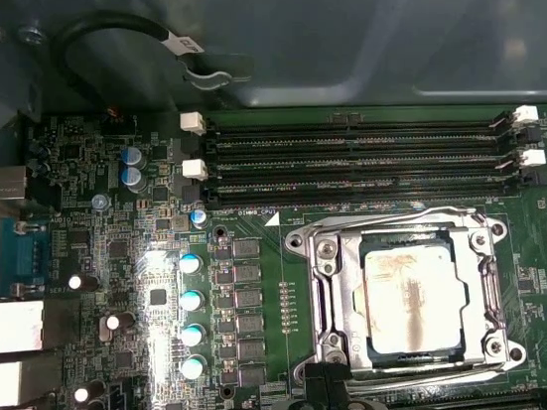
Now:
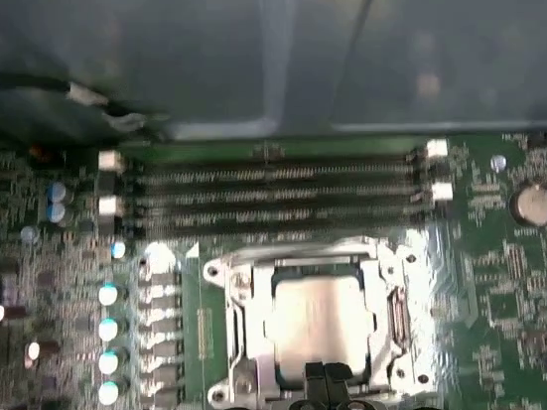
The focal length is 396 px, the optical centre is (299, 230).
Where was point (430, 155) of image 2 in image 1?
[520, 120]
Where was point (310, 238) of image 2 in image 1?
[394, 208]
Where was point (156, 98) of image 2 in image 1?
[247, 53]
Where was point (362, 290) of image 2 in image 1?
[453, 261]
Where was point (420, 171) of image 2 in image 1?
[508, 138]
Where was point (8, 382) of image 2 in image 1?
[80, 359]
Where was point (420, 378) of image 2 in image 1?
[513, 354]
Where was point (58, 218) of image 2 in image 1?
[134, 183]
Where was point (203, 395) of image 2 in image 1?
[287, 373]
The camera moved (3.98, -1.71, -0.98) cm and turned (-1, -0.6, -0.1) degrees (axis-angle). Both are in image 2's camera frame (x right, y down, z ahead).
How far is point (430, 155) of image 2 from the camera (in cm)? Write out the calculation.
Same point in image 1: (520, 120)
Lens distortion: small
Corrected for the turn = (520, 120) rotated by (1, 0.6, 0.1) degrees = (527, 112)
Shift in x = 527 - 430 = 97 px
Pixels from centre = 527 - 299 = 228 px
Depth = (focal length * move right - pixels from centre * move ahead) / shift = (396 * 3.98 - 228 * (-0.98)) / 97 = (1576.08 - (-223.44)) / 97 = 1799.52 / 97 = 18.6 cm
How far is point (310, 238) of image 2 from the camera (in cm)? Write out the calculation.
Same point in image 1: (394, 208)
Lens distortion: small
Corrected for the turn = (394, 208) rotated by (1, 0.6, 0.1) degrees = (399, 201)
Shift in x = 399 - 310 = 89 px
Pixels from centre = 399 - 299 = 100 px
Depth = (focal length * move right - pixels from centre * move ahead) / shift = (396 * 3.98 - 100 * (-0.98)) / 89 = (1576.08 - (-98)) / 89 = 1674.08 / 89 = 18.8 cm
